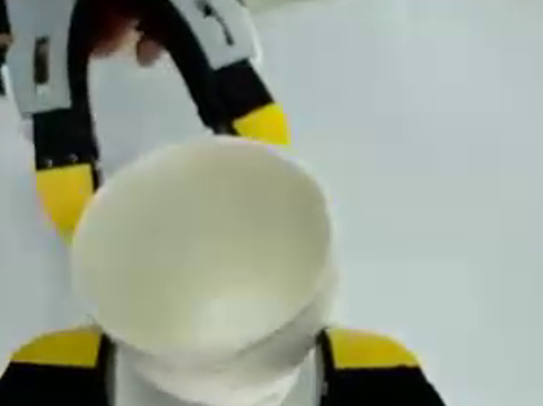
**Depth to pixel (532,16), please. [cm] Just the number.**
56

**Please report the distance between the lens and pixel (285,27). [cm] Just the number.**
48

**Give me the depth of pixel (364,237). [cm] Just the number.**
25

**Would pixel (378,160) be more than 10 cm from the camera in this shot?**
yep

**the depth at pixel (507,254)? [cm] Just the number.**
23

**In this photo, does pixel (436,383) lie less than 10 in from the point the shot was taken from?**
yep

